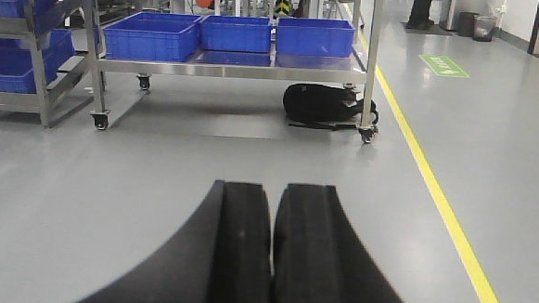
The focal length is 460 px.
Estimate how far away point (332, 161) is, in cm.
220.2
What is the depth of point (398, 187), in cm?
199.5
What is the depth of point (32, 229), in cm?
163.1
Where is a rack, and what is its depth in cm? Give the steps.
Position in the image: (358, 72)
Edge pixels: (88, 45), (375, 56)
Span in pixels = sqrt((375 - 88)^2 + (56 - 45)^2) = 287 px
Real span ≈ 142.0 cm
Distance = focal length * real span / span in pixels = 460 * 142.0 / 287 = 227.6 cm
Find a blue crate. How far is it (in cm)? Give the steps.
Position in the image: (146, 36)
Edge pixels: (105, 34), (198, 39)
Span in pixels = sqrt((198 - 105)^2 + (39 - 34)^2) = 93 px
Real span ≈ 49.0 cm
Distance = focal length * real span / span in pixels = 460 * 49.0 / 93 = 242.4 cm
